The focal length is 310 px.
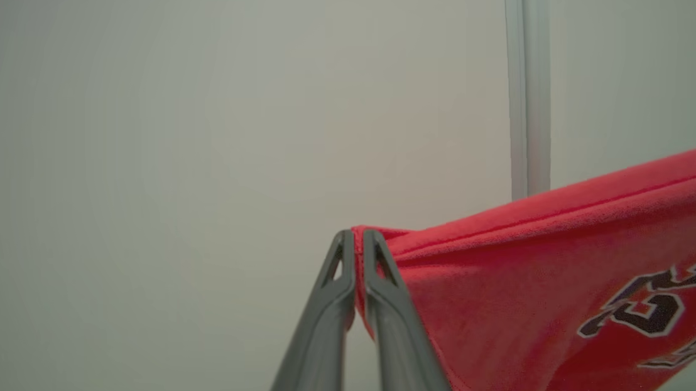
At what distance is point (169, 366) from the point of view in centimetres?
41.8

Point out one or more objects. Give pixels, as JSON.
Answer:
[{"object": "red jersey", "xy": [529, 278]}]

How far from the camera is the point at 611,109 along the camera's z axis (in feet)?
1.470

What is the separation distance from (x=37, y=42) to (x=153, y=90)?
0.131 m

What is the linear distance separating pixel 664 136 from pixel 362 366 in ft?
2.043

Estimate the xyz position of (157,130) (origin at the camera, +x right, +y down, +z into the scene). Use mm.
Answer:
(-225, -76, 377)

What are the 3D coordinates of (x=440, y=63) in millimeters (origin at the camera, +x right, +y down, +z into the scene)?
(122, -174, 409)

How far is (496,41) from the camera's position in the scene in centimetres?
41.4

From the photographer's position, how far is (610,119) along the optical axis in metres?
0.450

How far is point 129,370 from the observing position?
16.24 inches

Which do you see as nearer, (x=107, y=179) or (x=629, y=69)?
(x=107, y=179)

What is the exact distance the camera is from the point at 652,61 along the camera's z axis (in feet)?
1.458

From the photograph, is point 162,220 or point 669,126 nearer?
point 162,220

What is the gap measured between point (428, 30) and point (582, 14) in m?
0.238

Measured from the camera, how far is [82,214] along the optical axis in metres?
0.382

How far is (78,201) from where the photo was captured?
0.379m

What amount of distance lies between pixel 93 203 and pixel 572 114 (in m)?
0.661
